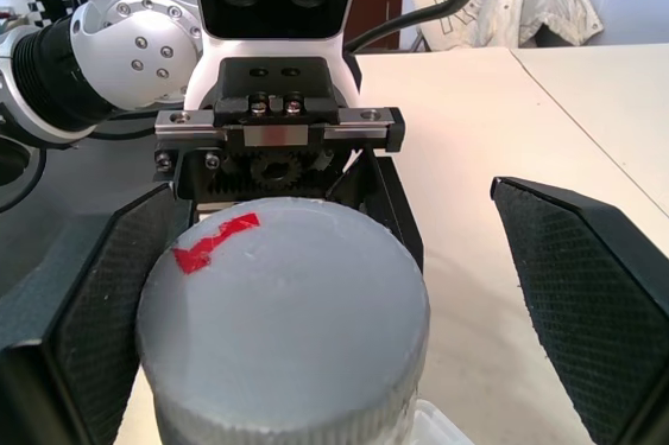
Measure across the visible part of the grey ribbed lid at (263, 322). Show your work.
Actual span ≈ 4.5 cm
Opposite edges: (137, 322), (428, 322)
Span in pixels = 428 - 137 = 291 px
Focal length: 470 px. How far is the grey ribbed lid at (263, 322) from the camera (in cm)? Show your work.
Distance from the camera = focal length · actual span / span in pixels = 470 · 4.5 / 291 = 7.3 cm
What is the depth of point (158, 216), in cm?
8.8
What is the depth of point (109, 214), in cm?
7.5
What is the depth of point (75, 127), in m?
0.260
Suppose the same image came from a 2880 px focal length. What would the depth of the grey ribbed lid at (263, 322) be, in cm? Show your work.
Distance from the camera = focal length · actual span / span in pixels = 2880 · 4.5 / 291 = 44.5 cm
